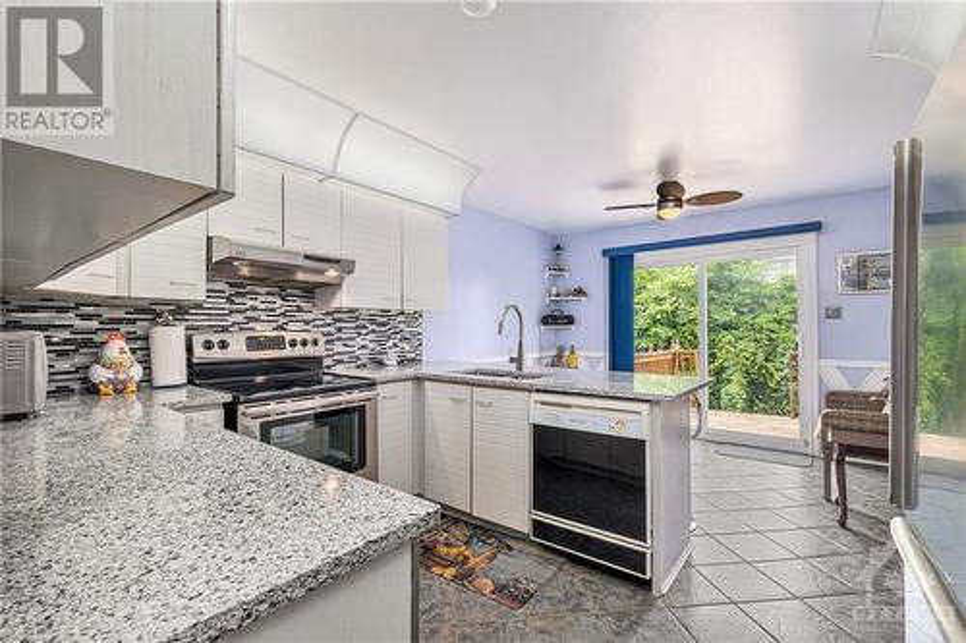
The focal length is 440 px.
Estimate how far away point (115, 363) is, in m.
1.978
